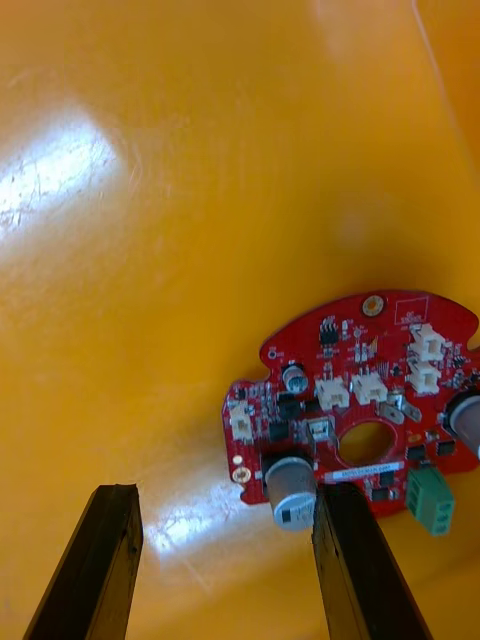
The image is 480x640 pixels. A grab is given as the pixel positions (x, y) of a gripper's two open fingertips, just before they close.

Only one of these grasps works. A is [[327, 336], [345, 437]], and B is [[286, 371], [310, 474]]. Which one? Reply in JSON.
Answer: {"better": "A", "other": "slips"}

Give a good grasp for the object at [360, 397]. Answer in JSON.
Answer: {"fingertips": [[346, 345], [348, 425]]}

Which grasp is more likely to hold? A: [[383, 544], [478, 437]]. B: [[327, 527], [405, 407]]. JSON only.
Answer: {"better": "A", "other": "misses"}

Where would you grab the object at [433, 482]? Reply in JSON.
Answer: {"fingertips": [[379, 497], [465, 489]]}

